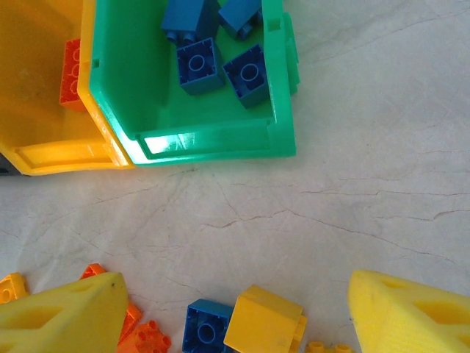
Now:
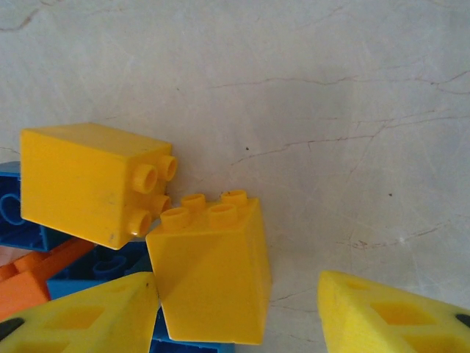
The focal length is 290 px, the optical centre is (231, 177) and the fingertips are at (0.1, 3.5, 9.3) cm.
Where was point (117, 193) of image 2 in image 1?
[287, 340]
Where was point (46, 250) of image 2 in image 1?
out of view
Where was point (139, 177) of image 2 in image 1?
[298, 333]
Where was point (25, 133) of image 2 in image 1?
[240, 297]
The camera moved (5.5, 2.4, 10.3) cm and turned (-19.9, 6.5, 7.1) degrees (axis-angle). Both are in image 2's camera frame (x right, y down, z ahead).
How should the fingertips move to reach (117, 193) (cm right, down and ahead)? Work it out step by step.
Match in image 1: (287, 340)
Lens distortion: small
Corrected for the turn = (287, 340) rotated by (19.9, -6.5, -7.1) degrees = (260, 219)
Parallax in x = 260 - 117 = 143 px
Pixels from centre = 260 - 231 = 29 px
Depth = (focal length * move right - pixels from centre * move ahead) / parallax = (290 * 5.5 - 29 * 10.3) / 143 = (1595 - 298.7) / 143 = 1296.3 / 143 = 9.1 cm
Right of the camera = (x - centre x) * depth / focal length = (117 - 231) * 9.1 / 290 = -3.6 cm
Down from the camera = (y - centre y) * depth / focal length = (193 - 177) * 9.1 / 290 = 0.5 cm
Offset = (right, down, depth) - fingertips = (-3.6, 0.5, 9.1) - (0.1, 3.5, 9.3) = (-3.7, -3.0, -0.2) cm
Would the fingertips close on that exact spot? no
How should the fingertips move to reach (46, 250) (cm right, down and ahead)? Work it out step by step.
Match in image 1: out of view, so can't triangulate
Estimated depth ~ 11.0 cm
Right of the camera = (x - centre x) * depth / focal length = (46 - 231) * 11.0 / 290 = -7.0 cm
Down from the camera = (y - centre y) * depth / focal length = (250 - 177) * 11.0 / 290 = 2.8 cm
Offset = (right, down, depth) - fingertips = (-7.0, 2.8, 11.0) - (0.1, 3.5, 9.3) = (-7.1, -0.7, 1.7) cm
Would the fingertips close on that exact spot? no
